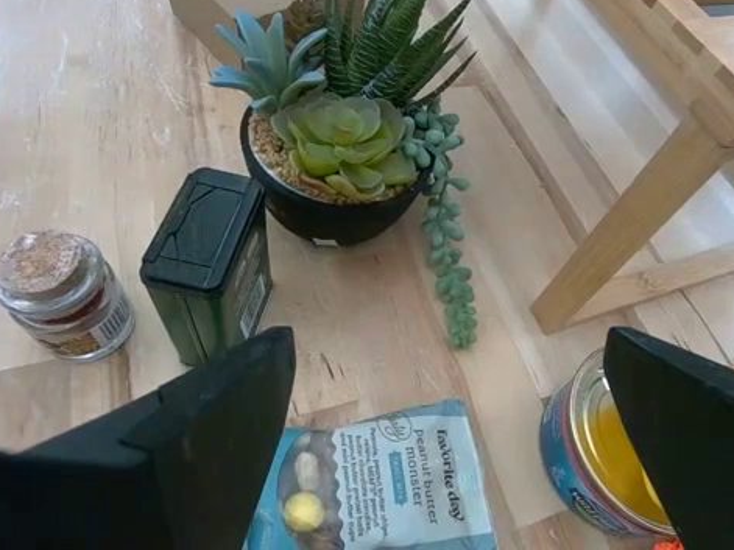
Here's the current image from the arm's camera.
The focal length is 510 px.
distance from camera to the potted succulent at column 349, row 137 (inches)? Number only.
9.5
What's your best estimate of how long the tiny round jar at column 55, row 284 is (inches)? Number only.
2.5
What is the distance between the can at column 594, row 471 and the dark green tin at column 208, row 268, measured point to point (inches)? Number only.
7.1
is the tiny round jar at column 55, row 284 over 0.7 inches wide
yes
Between the dark green tin at column 208, row 268 and the can at column 594, row 471, which is at greater depth?
can
What's the 3D distance the potted succulent at column 349, row 137 to the tiny round jar at column 55, row 284 (inches)? Number only.
5.4
